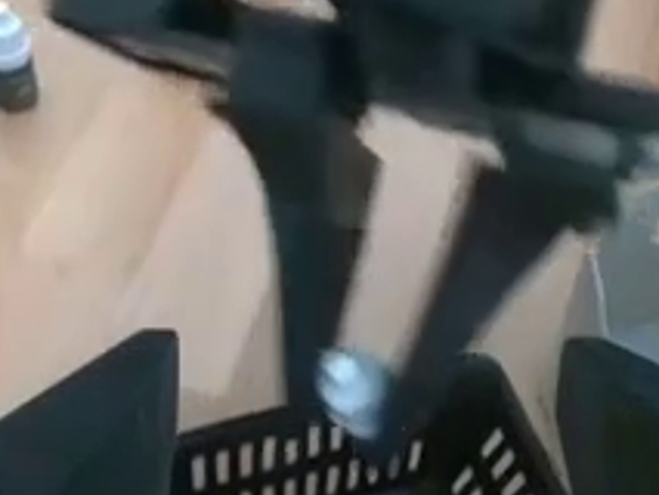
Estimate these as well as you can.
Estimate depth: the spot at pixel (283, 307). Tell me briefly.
Roughly 22.5 cm.
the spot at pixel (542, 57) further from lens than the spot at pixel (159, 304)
No
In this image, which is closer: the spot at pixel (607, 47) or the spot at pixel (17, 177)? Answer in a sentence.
The spot at pixel (17, 177) is closer to the camera.
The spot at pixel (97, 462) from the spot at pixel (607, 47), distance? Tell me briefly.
roughly 43.0 cm
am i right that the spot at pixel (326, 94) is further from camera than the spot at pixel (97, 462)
Yes
